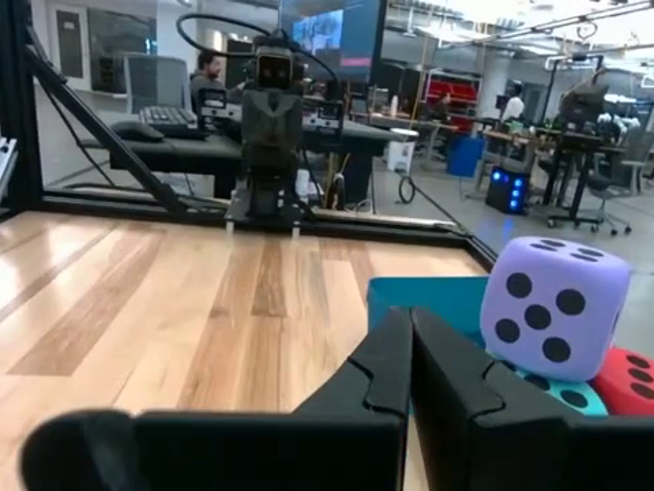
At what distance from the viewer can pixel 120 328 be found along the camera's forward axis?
44.1 centimetres

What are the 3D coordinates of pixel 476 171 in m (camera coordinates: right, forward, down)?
(1.971, 5.679, -0.979)

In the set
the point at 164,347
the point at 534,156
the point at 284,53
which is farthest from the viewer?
the point at 534,156

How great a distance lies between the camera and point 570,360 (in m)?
0.273

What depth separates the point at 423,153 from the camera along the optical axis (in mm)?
5890

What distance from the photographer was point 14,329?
1.384 ft

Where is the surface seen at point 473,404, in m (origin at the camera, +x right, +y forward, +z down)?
(0.020, 0.059, 0.022)

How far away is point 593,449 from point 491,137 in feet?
18.990

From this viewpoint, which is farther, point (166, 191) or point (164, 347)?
point (166, 191)

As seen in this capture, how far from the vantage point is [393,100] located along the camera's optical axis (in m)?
5.238

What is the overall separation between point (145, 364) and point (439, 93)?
561.0 centimetres

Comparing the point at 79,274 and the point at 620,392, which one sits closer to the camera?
the point at 620,392

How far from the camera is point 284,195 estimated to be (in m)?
0.769

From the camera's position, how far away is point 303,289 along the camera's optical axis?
0.563 m

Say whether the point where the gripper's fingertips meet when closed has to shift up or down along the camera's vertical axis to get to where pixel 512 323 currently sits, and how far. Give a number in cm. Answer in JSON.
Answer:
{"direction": "down", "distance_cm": 3.5}

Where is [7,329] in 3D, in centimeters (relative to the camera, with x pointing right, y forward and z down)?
(-28.5, 42.1, 7.5)

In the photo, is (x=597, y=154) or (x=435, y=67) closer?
(x=597, y=154)

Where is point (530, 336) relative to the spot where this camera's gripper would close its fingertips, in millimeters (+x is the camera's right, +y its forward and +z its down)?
(116, 177, 42)

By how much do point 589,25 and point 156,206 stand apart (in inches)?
240.49

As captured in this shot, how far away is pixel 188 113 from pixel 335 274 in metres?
0.946

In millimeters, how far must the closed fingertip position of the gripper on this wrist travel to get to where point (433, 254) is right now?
666

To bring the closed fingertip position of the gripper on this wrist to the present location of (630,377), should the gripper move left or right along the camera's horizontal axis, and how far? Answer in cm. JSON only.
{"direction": "right", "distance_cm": 19.5}

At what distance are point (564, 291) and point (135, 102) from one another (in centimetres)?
357.1

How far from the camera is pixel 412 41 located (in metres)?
5.277

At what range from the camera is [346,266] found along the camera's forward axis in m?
0.654

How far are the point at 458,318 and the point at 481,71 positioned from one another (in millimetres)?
5689

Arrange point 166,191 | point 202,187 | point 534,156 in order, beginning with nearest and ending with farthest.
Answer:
point 166,191
point 202,187
point 534,156
